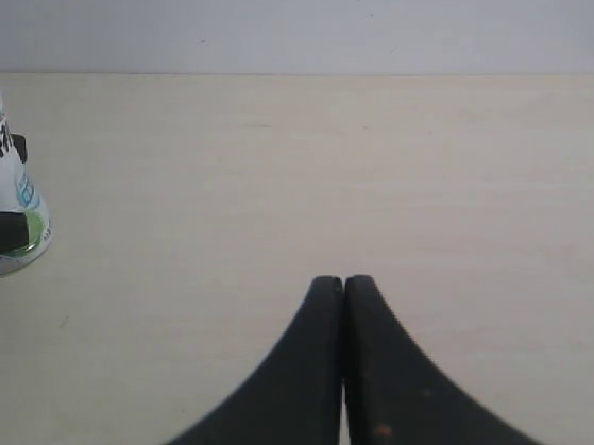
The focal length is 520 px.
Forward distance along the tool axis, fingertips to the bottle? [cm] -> 22.1
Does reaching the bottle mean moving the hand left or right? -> left
